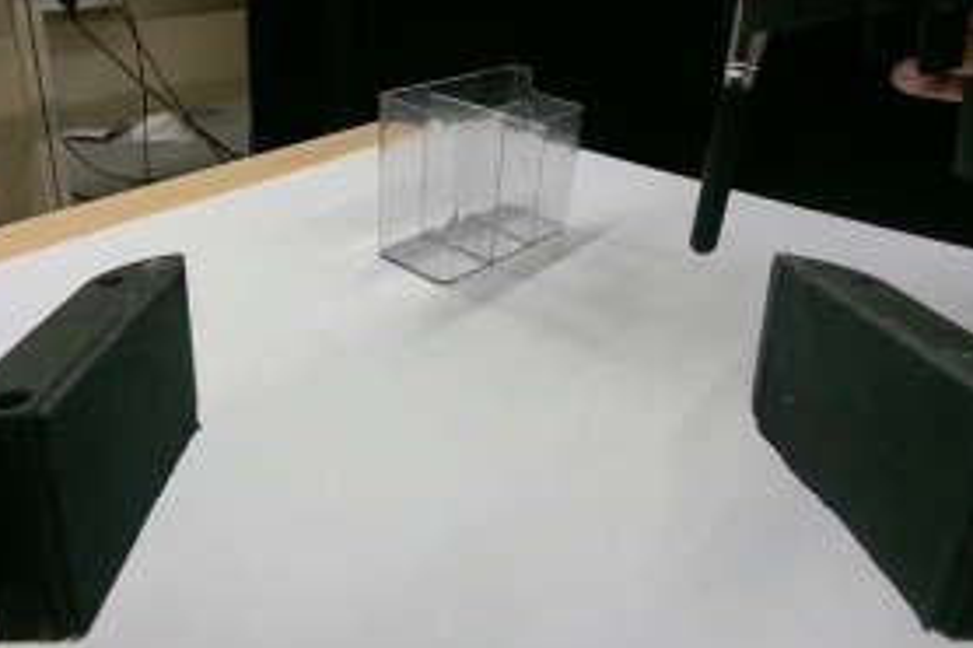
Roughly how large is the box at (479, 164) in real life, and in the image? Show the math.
Physical size ≈ 12.8 cm
Endpoints: (479, 71), (479, 267)
Size in pixels = 267 - 71 = 196 px
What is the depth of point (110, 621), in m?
0.234
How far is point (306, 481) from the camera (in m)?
0.294
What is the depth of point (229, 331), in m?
0.387
